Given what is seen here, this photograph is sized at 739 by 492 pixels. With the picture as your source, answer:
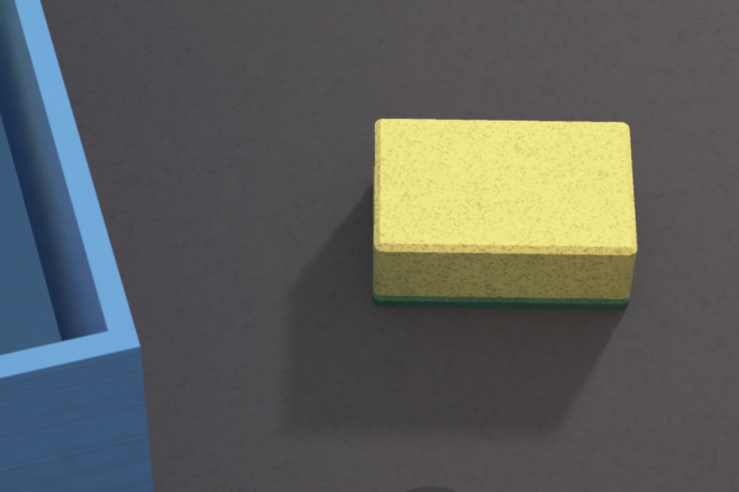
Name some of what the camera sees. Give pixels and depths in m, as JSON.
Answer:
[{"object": "sponge", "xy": [503, 214], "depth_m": 0.940}]

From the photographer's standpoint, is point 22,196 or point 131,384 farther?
point 22,196

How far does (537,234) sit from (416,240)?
41mm

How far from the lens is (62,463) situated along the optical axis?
777 mm

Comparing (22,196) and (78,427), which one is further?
(22,196)

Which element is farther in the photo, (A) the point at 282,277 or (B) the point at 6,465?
(A) the point at 282,277

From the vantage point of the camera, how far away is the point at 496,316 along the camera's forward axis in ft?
3.145

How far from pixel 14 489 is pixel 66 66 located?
0.278 metres

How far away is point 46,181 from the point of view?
850mm

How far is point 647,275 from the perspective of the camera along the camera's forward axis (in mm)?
970

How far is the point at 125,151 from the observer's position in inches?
39.36

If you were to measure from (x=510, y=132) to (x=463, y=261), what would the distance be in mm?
54

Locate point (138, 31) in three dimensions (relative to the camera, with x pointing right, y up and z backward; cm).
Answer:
(-8.7, 8.0, -103.4)

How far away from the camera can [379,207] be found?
94.2 centimetres

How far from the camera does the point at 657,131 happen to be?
100.9cm

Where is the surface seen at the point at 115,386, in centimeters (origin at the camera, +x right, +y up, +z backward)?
(-6.9, -3.8, -75.4)

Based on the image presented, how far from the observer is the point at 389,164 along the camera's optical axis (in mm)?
953
